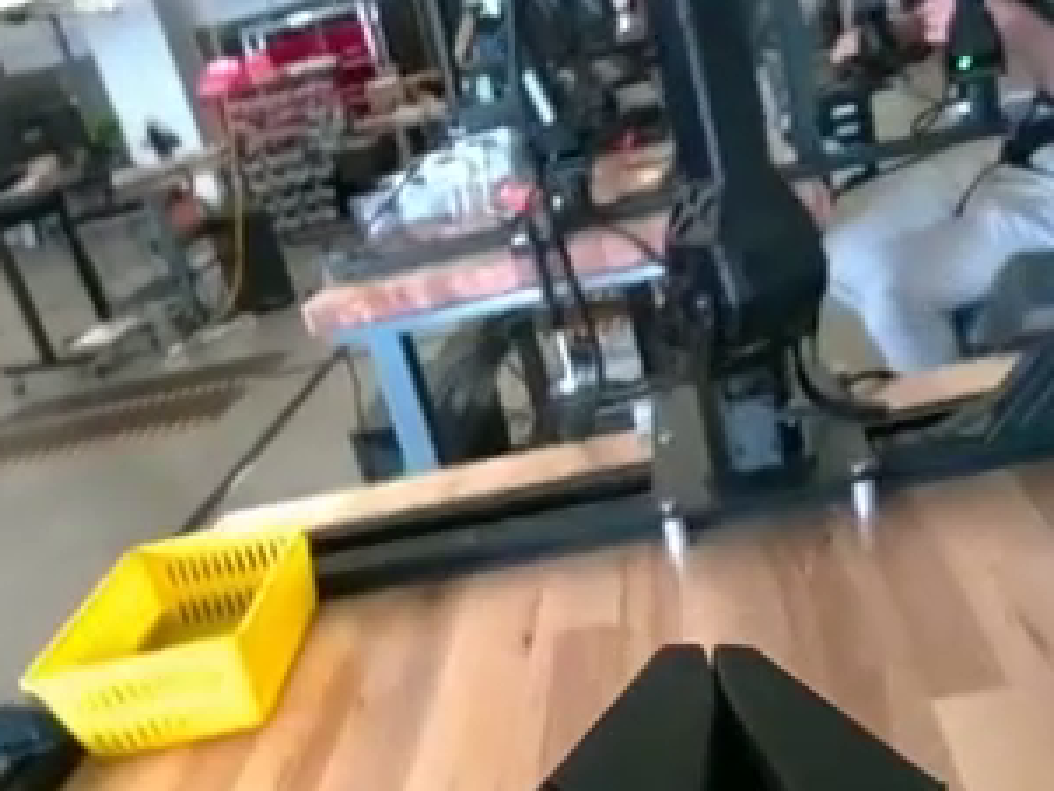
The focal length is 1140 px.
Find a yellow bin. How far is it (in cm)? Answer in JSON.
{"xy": [159, 673], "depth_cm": 54.1}
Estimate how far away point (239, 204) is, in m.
4.81
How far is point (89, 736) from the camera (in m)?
0.56
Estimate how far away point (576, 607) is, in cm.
60.5
